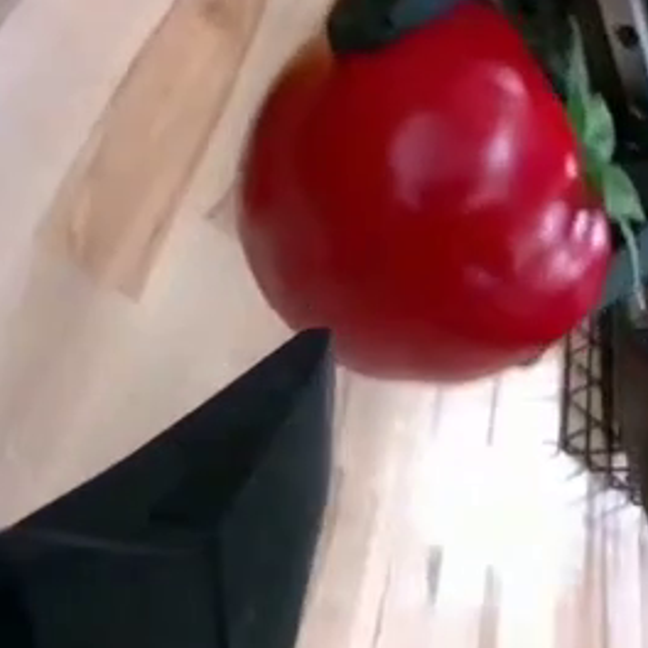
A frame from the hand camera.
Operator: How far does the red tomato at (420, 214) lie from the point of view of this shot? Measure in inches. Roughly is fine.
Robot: 5 inches
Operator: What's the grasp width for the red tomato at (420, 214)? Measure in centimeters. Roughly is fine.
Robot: 6 centimeters
